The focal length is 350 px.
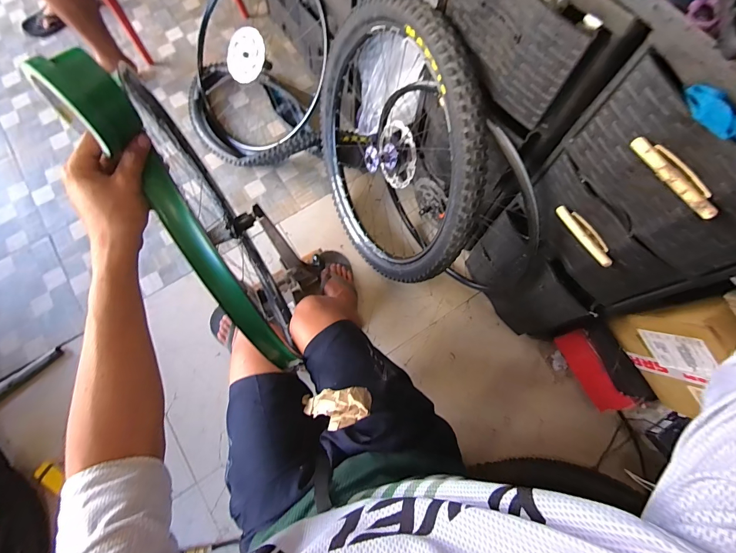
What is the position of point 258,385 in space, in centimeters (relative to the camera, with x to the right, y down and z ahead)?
(-18.5, 18.3, 59.6)

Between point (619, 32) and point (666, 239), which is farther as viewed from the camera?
point (666, 239)

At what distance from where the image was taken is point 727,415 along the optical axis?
24.2 cm

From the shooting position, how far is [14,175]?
1.34m

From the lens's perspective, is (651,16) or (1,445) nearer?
(651,16)

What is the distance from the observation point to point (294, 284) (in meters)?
1.07

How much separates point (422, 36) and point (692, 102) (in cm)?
45.6

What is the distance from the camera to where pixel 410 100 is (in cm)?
93.9

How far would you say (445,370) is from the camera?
1.13 m

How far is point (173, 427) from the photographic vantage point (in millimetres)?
1053

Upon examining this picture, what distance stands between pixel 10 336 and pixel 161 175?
48.59 inches

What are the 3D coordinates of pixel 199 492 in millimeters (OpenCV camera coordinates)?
(-498, 638, 1042)

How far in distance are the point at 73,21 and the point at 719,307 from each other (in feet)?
6.23

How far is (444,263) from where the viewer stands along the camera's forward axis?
0.82 m

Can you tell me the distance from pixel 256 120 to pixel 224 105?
0.18 meters

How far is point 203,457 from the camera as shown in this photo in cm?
107.3

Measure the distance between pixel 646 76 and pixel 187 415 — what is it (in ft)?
4.29

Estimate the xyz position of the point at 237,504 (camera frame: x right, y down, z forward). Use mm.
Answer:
(-203, 354, 548)

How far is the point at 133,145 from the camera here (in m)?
0.39

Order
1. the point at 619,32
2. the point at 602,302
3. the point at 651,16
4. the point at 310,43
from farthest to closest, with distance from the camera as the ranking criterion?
the point at 310,43
the point at 602,302
the point at 619,32
the point at 651,16

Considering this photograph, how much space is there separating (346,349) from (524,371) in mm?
752

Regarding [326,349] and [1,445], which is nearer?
[326,349]

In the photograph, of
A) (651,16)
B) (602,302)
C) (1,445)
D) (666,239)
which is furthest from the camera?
(1,445)
